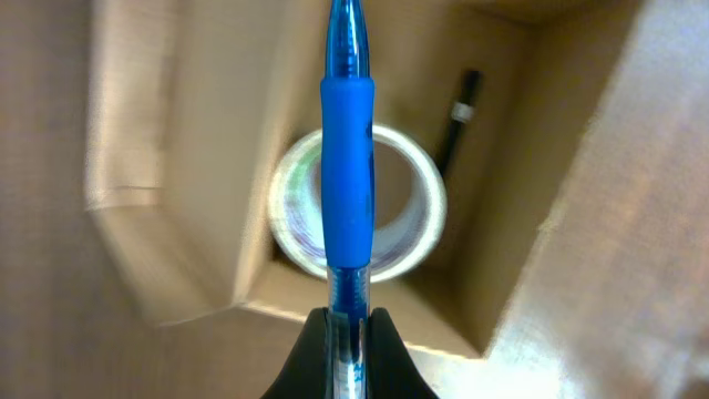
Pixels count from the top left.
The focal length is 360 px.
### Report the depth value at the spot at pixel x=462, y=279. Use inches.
9.9 inches

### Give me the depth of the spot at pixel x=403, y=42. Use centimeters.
23.8 centimeters

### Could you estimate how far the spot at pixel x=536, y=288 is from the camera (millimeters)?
288 millimeters

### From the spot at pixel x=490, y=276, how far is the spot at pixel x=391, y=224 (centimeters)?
7.9 centimeters

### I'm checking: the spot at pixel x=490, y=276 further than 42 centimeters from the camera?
no

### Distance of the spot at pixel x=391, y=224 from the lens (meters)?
0.265 meters

